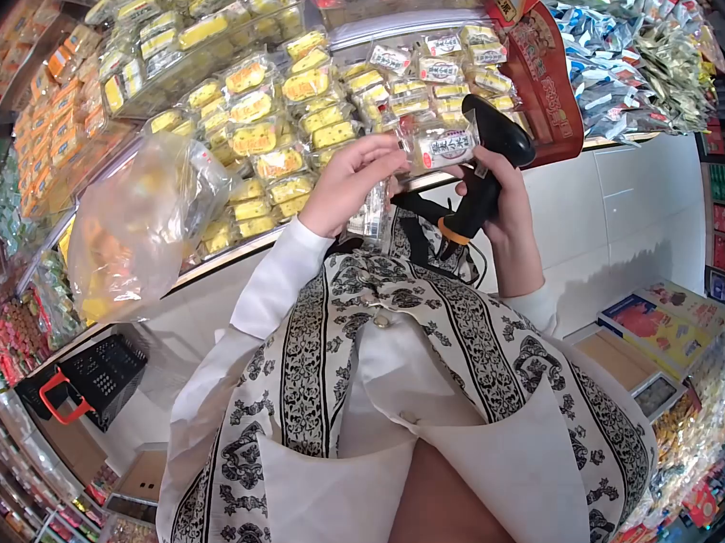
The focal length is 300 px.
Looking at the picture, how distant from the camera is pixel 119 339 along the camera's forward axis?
1452 millimetres

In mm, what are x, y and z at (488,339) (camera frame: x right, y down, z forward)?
(92, 49, 198)

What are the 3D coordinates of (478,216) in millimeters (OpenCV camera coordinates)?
(125, -62, 299)

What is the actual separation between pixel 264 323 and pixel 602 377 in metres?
0.337

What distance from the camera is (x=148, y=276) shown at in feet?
0.811

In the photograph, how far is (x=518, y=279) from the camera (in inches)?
11.70

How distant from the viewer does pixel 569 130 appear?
1.043ft

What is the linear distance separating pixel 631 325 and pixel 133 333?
120.37 inches

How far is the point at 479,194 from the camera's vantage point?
0.286 m

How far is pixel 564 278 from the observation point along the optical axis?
139.5cm

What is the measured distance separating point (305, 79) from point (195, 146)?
159mm

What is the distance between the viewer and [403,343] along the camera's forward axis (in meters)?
0.206

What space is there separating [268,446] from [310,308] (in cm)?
12.4

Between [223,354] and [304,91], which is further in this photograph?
[304,91]

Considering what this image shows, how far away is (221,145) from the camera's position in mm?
356

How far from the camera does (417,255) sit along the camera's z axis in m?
0.367

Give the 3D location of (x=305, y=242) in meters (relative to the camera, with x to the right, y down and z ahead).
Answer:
(-0.055, -0.028, 0.279)

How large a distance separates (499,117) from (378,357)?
0.831 feet

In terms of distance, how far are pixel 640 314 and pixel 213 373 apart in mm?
1962
